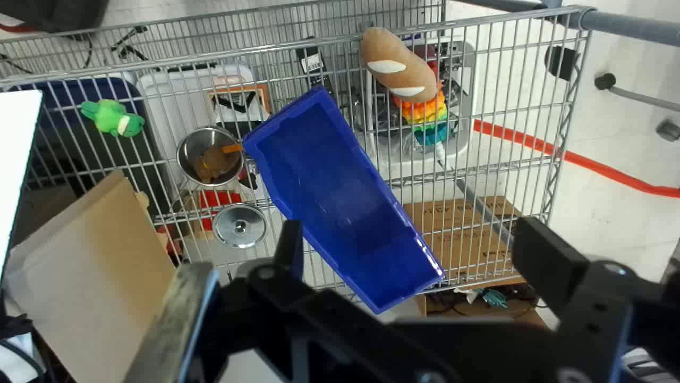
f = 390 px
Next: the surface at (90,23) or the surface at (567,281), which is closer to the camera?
surface at (567,281)
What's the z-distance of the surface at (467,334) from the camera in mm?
93
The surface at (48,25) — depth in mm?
1022
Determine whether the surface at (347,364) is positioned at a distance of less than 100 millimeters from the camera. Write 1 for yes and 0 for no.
1
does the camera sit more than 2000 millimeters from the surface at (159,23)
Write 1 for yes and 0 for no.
0
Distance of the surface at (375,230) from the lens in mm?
695
